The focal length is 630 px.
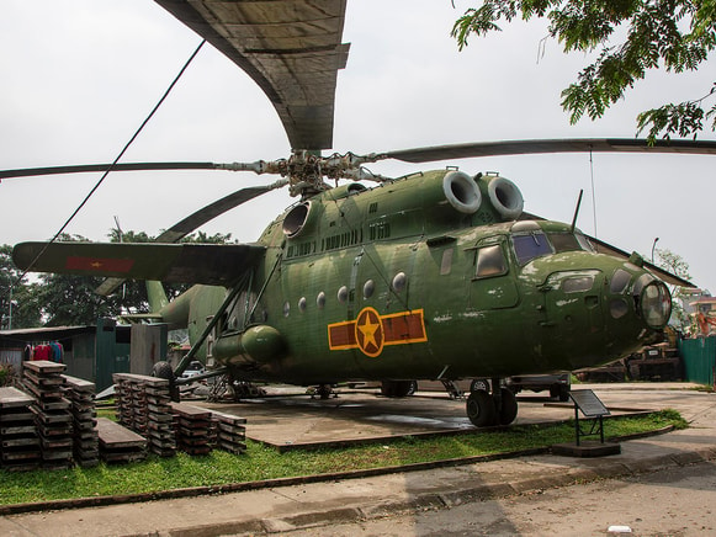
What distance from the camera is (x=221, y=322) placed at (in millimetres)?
17705

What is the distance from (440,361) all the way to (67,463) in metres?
6.11

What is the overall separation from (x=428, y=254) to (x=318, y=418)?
190 inches

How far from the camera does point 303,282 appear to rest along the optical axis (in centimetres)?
1435

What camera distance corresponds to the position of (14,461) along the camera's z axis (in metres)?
7.37

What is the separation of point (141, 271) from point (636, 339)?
12.4 m

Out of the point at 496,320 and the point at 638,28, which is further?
the point at 496,320

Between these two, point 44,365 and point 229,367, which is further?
point 229,367

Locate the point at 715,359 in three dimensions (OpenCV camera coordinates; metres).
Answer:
(15.48, 3.92, 27.53)

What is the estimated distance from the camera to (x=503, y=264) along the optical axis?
10144 millimetres

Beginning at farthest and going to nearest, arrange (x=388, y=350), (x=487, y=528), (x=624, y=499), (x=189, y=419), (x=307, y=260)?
(x=307, y=260) → (x=388, y=350) → (x=189, y=419) → (x=624, y=499) → (x=487, y=528)

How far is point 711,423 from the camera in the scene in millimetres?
13202

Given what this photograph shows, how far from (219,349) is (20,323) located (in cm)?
6686

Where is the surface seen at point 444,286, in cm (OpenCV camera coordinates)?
(149, 31, 1089)

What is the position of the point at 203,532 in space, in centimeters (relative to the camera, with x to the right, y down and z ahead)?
(-136, 234, 552)

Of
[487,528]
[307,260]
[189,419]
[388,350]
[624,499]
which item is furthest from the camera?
[307,260]

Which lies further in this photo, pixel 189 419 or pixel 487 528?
pixel 189 419

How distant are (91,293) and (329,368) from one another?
46460 millimetres

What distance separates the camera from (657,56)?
727 centimetres

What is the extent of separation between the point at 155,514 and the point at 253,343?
8.79 m

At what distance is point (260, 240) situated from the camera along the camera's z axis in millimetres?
17245

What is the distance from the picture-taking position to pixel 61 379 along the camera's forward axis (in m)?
7.90

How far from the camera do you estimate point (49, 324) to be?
55.1 m
